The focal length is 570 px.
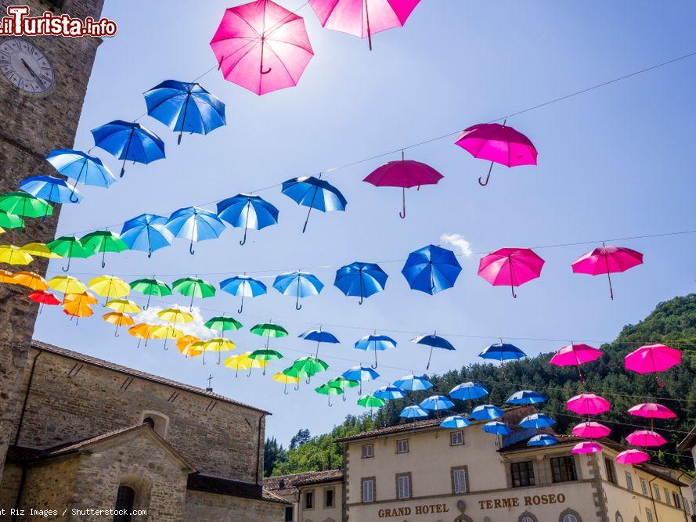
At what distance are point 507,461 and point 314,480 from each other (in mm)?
13833

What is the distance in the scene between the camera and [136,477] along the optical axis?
18808 mm

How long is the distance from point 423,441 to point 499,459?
4537 mm

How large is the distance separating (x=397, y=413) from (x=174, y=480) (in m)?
40.4

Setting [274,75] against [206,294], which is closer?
[274,75]

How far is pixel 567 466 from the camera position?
2898 cm

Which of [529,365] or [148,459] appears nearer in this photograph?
[148,459]

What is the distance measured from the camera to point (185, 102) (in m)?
10.4

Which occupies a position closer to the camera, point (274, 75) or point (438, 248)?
point (274, 75)

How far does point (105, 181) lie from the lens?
12067mm

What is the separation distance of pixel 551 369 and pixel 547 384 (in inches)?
126

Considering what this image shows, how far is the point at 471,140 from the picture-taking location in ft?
31.8

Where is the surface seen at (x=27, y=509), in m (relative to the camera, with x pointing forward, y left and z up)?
(17.85, 10.02, -7.75)

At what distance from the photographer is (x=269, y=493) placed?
1043 inches

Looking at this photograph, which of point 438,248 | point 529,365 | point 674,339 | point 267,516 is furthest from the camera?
point 529,365

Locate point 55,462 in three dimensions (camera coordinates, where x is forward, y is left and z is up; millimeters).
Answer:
(18041, 9238, -6373)

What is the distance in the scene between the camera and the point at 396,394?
65.0 ft

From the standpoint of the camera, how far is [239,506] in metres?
23.9

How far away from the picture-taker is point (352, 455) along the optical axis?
118ft

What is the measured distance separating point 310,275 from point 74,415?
12.6m

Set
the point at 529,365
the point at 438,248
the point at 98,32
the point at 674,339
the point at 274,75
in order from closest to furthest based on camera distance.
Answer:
the point at 274,75, the point at 438,248, the point at 98,32, the point at 674,339, the point at 529,365

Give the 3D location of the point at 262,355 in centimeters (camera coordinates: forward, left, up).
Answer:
(1720, 257, -285)

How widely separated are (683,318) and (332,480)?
126 feet
